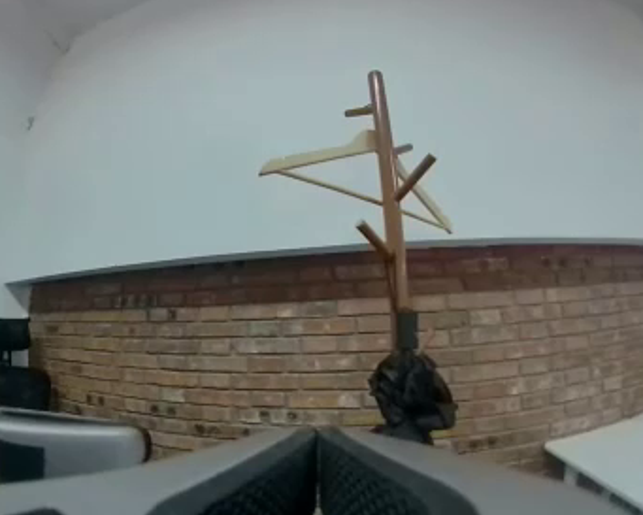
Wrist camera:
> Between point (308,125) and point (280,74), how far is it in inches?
11.1
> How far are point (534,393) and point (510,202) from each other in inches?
24.8
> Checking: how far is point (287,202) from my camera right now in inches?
33.4
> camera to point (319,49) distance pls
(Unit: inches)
39.0
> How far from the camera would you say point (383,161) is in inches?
20.5
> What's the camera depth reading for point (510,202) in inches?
30.9
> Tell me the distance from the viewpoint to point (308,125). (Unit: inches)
35.6
